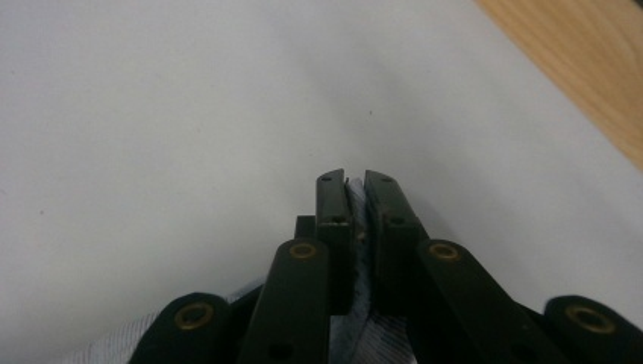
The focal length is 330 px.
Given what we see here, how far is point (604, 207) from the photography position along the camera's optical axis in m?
0.144

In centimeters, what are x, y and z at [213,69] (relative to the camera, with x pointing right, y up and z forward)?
(-5.1, 5.4, 15.6)

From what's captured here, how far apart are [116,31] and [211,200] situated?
9.9 cm

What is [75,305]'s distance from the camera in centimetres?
12.9

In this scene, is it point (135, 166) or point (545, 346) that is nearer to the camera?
point (545, 346)

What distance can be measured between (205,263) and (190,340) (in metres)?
0.086

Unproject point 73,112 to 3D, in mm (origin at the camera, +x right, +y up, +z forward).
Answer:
(-112, 32, 148)

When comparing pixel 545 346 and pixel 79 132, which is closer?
pixel 545 346

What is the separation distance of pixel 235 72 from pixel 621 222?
0.185m

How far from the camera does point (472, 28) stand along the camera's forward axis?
0.164 m

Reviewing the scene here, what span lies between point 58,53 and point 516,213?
0.730 feet

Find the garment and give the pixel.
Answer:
(357, 228)

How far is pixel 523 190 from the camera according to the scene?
5.72 inches

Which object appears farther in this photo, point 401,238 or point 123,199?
point 123,199

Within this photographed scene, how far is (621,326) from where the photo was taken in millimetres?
55

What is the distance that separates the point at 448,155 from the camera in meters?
0.149

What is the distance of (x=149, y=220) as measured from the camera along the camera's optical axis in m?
0.138

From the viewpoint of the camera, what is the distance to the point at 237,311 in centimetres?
6.4
